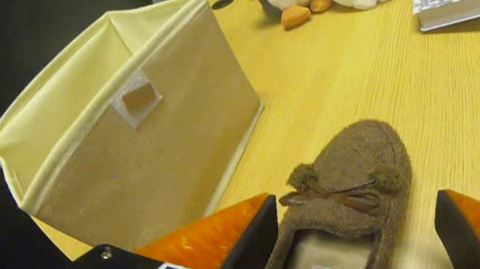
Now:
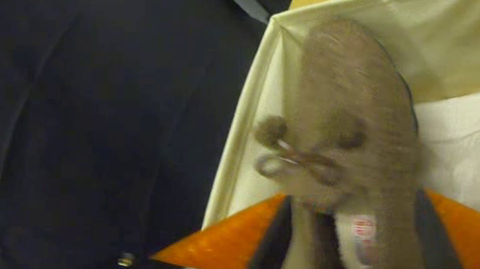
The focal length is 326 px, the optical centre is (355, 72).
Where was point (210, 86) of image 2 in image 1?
hidden
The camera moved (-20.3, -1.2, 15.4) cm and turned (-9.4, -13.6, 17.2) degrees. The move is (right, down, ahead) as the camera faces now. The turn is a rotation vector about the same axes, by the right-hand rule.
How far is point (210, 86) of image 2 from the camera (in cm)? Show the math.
In image 1: hidden, so can't triangulate
Estimated depth ≈ 76.0 cm
